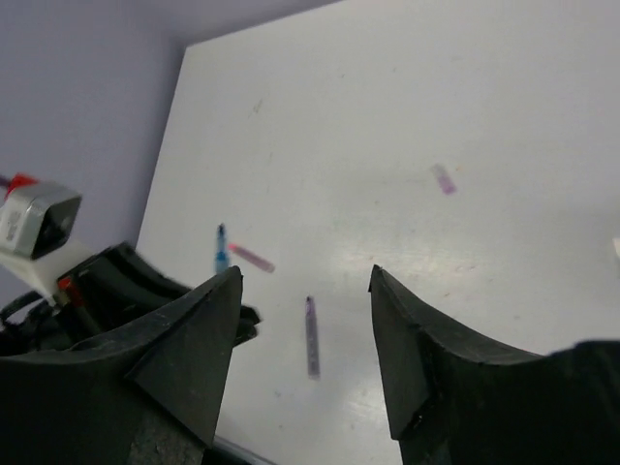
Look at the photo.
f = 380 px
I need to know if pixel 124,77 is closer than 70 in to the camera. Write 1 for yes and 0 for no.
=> 1
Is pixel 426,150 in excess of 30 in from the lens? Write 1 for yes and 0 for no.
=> 0
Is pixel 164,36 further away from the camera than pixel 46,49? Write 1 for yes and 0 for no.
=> 1
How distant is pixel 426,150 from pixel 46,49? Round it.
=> About 25 in
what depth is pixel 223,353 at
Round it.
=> About 5 in
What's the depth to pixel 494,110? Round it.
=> About 18 in
